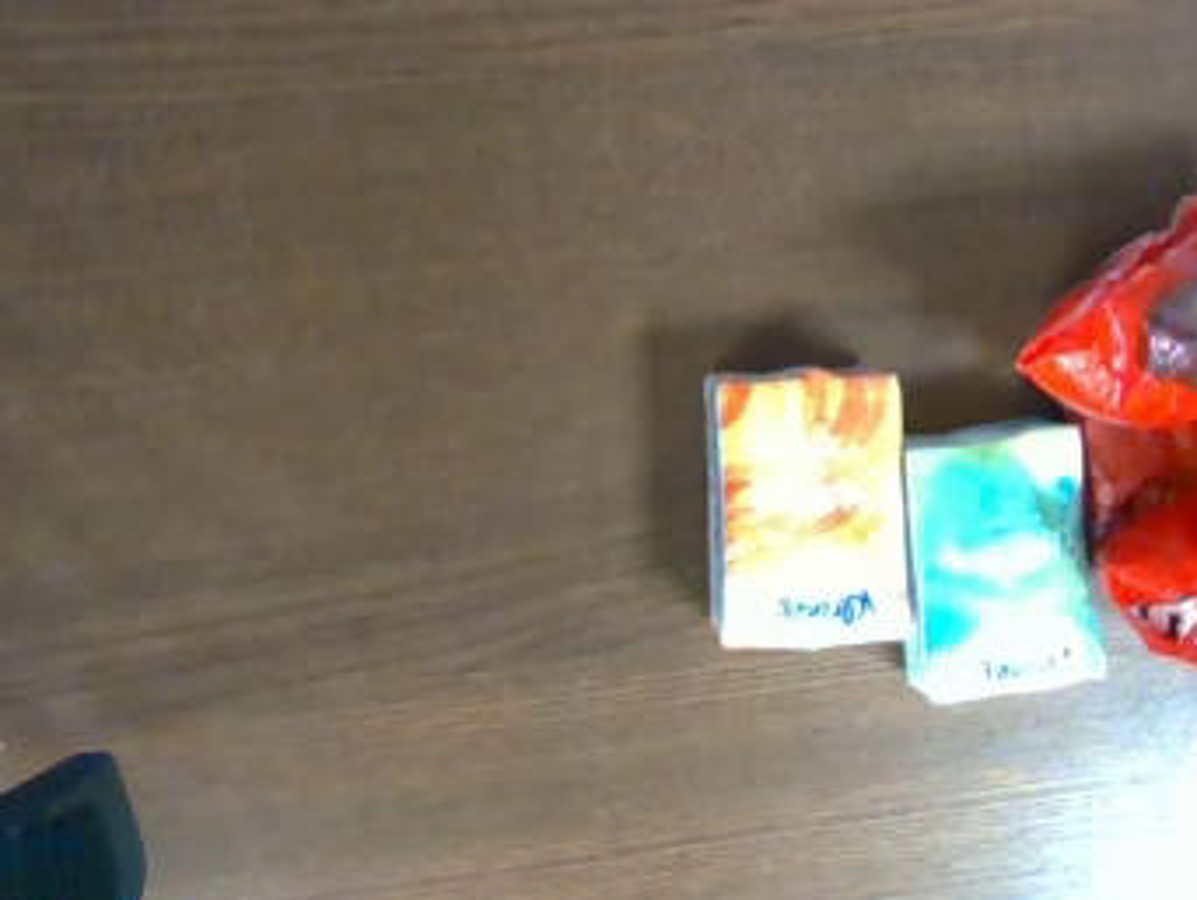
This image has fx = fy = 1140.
**Tell me the width of the teal packet in the real world. (in cm)**
4.8 cm.

**What would a ruler say the teal packet is, lengthwise? (in cm)**
7.5 cm.

**Could you estimate how far the teal packet is from the camera? (in cm)**
31.7 cm.

**Estimate the real-world distance between the teal packet seen at column 1006, row 639 and the red bag seen at column 1163, row 351. (in cm)**
9.3 cm.

